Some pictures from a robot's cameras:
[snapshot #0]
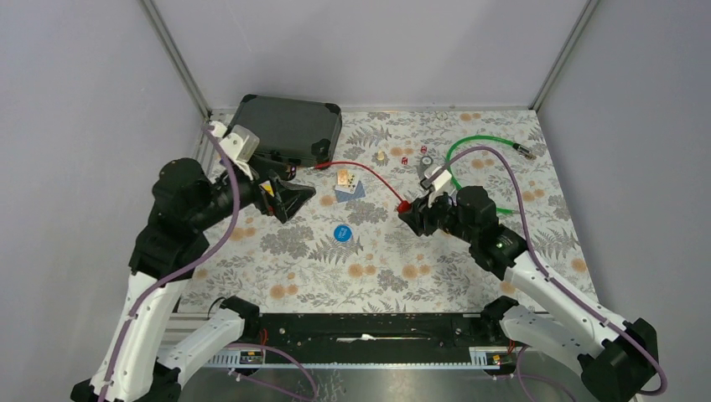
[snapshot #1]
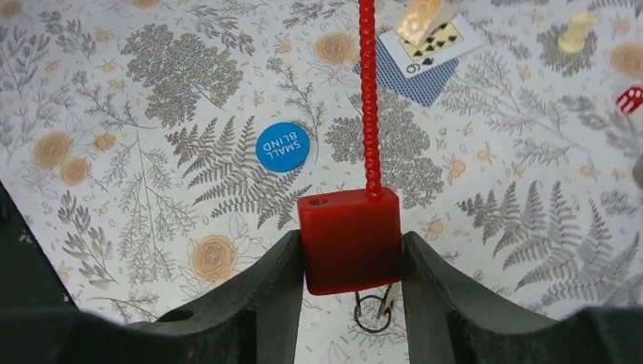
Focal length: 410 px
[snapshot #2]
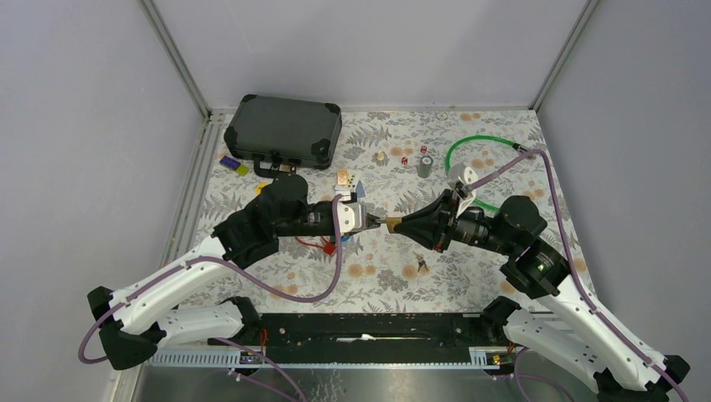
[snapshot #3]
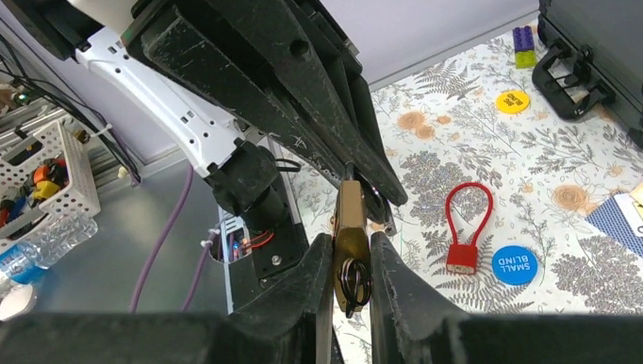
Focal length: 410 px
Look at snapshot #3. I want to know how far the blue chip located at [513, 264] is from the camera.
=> 452 mm
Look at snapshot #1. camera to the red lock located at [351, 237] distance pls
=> 131 mm
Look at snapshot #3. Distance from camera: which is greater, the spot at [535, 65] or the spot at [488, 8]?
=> The spot at [488, 8]
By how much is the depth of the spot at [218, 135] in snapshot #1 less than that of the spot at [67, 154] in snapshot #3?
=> 428 mm
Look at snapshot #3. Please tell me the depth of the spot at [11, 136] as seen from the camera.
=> 1157 mm
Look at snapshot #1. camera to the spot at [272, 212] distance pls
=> 367 mm
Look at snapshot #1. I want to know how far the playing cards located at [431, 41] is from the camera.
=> 405 mm
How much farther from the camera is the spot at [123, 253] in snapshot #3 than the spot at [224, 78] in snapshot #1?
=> 279 mm
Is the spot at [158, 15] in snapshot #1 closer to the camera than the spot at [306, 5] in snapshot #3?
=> No
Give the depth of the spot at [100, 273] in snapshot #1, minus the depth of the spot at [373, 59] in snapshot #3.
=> -475 mm
